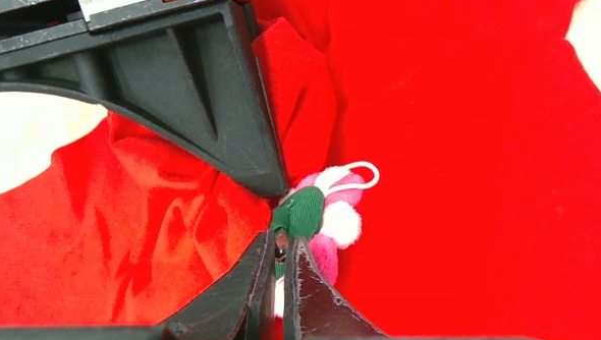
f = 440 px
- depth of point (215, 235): 192 millimetres
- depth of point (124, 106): 173 millimetres
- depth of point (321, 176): 189 millimetres
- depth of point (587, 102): 185 millimetres
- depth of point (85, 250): 251 millimetres
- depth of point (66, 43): 157 millimetres
